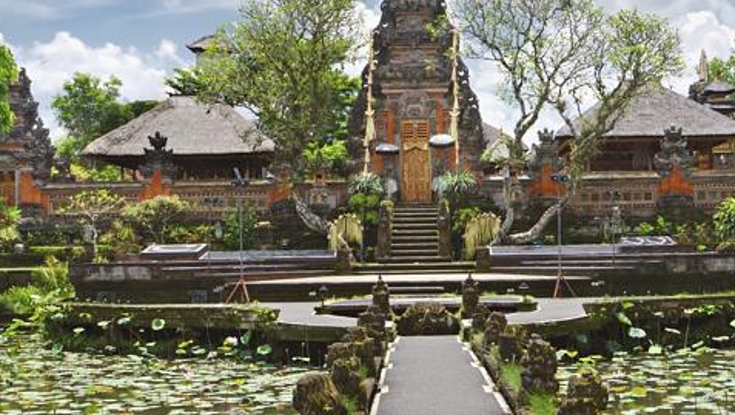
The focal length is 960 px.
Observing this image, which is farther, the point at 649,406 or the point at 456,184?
the point at 456,184

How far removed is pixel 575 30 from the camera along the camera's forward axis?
27.9 meters

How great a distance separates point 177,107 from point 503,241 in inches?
740

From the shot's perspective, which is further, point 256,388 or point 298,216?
point 298,216

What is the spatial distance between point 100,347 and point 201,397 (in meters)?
6.29

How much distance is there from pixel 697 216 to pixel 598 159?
8696 millimetres

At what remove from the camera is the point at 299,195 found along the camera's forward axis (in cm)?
2908

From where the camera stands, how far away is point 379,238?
1057 inches

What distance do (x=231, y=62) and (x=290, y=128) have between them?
2.72 metres

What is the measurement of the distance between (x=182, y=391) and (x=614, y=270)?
12300mm

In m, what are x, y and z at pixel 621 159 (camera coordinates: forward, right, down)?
(37.68, 10.04, -1.89)

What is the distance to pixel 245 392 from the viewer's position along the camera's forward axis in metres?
11.9

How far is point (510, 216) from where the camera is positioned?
27366 mm

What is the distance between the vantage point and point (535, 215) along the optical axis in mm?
29219

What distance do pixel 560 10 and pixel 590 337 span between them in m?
15.2

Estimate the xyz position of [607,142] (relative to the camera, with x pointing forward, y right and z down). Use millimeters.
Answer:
(36765, 9256, -2493)

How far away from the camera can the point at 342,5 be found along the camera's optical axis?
2922 cm

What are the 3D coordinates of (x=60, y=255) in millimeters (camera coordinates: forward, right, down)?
(29578, -9290, 1447)

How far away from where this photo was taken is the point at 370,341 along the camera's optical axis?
11.4 meters

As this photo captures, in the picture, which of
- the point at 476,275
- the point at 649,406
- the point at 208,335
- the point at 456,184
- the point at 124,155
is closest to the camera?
the point at 649,406

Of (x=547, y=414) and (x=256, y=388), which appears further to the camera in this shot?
(x=256, y=388)

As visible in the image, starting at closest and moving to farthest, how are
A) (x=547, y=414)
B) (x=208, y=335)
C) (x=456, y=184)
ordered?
1. (x=547, y=414)
2. (x=208, y=335)
3. (x=456, y=184)

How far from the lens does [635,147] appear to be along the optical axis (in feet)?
122
